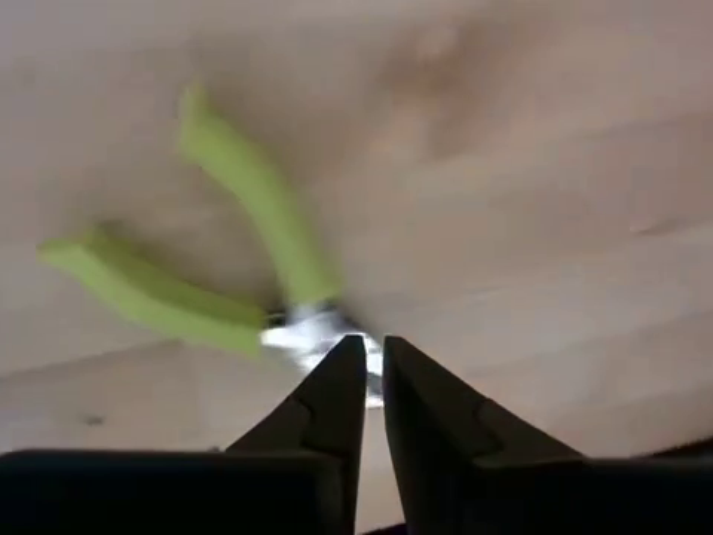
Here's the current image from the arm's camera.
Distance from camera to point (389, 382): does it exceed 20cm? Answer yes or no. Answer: No.
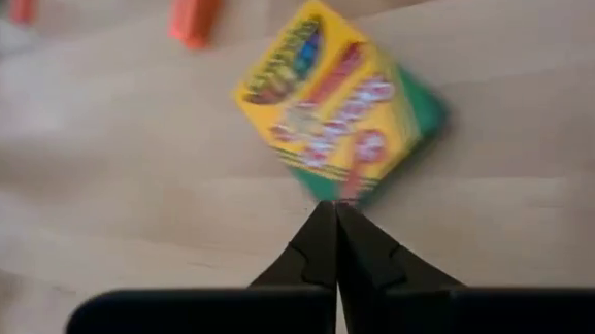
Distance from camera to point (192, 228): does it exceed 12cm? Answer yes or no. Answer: Yes.
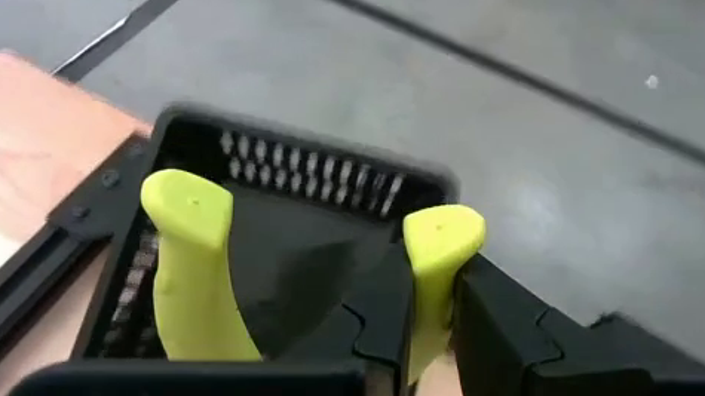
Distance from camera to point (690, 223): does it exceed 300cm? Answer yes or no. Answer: No.
